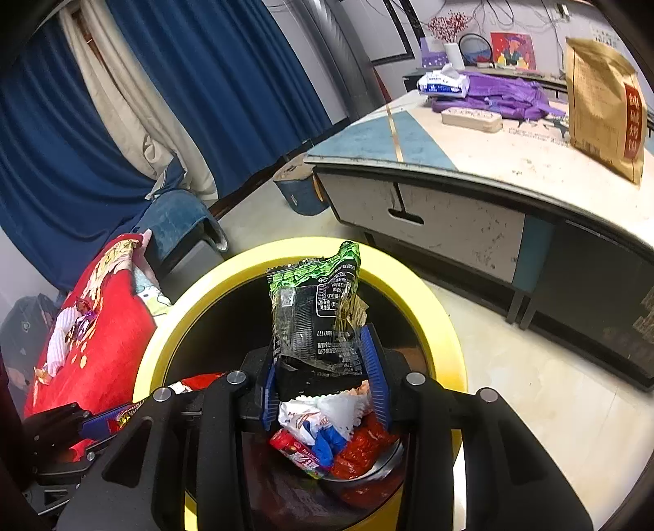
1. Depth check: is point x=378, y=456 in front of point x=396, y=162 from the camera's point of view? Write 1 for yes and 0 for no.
1
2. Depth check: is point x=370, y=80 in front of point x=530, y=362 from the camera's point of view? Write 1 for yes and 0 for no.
0
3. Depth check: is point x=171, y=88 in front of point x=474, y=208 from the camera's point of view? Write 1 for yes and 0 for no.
0
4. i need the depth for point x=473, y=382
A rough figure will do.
It's roughly 484 millimeters from the lens.
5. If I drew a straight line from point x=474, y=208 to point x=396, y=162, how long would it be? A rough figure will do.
180 millimeters
